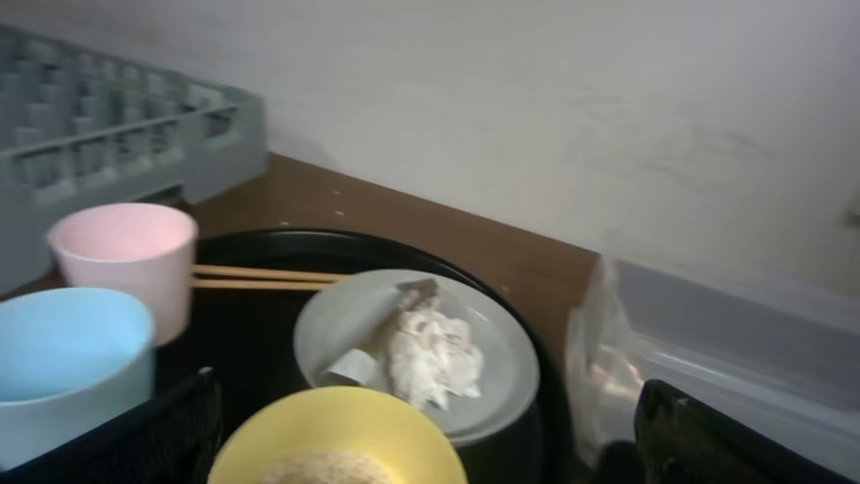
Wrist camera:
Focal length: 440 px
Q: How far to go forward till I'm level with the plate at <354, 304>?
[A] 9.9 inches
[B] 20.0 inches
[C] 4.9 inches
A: A
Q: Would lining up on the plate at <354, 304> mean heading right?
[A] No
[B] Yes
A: A
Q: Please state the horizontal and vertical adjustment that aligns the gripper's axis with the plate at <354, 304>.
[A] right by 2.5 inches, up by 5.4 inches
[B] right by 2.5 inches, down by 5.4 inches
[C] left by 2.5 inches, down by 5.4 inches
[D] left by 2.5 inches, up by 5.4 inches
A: C
